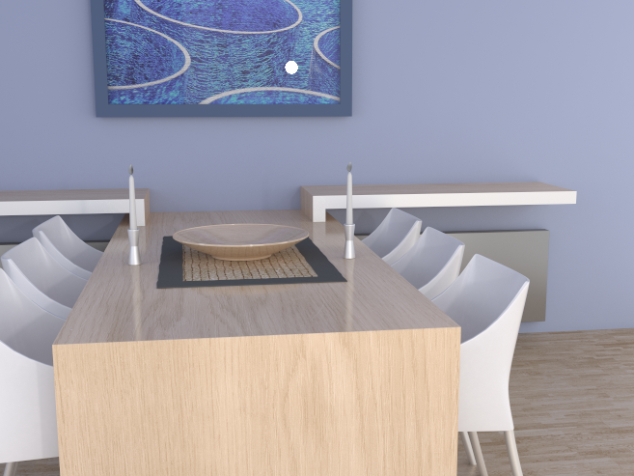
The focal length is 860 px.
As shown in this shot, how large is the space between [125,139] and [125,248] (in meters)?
1.11

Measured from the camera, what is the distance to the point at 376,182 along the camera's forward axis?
4472 millimetres

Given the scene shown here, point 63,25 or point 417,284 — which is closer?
point 417,284

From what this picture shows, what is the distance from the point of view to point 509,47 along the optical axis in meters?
4.46

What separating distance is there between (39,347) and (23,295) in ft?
0.54

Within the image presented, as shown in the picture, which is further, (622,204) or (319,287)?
(622,204)

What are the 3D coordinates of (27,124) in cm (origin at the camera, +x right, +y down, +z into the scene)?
(-140, -55, 418)

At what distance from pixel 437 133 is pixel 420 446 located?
2.54 meters

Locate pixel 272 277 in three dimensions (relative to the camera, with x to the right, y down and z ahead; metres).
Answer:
(-0.14, 0.13, 2.76)

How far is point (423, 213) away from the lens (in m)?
4.53

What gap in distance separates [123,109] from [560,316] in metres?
2.59

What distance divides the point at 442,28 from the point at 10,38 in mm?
2119

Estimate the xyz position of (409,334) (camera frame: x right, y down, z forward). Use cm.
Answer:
(23, 24, 215)

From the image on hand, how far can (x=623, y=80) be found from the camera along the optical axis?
457cm

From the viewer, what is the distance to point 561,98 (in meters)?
4.54

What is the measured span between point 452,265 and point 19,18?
2.47m

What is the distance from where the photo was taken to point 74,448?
2076 mm

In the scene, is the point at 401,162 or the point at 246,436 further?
the point at 401,162

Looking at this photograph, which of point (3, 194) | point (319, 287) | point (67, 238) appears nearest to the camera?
point (319, 287)

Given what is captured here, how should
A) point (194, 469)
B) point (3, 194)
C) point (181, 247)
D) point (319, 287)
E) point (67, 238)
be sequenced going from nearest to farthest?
1. point (194, 469)
2. point (319, 287)
3. point (181, 247)
4. point (67, 238)
5. point (3, 194)

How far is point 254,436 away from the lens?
214cm

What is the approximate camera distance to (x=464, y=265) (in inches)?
178

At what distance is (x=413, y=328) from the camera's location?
84.8 inches
